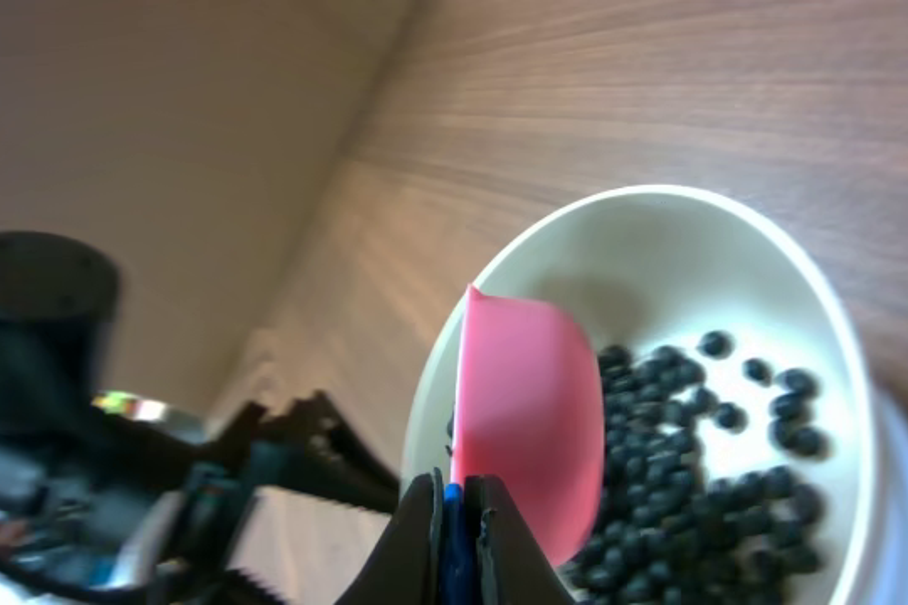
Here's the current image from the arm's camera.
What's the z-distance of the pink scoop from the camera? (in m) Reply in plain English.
Approximately 0.118 metres.

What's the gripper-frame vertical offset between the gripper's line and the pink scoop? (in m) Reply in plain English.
Move 0.002 metres up.

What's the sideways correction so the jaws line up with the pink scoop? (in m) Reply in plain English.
Around 0.015 metres right.

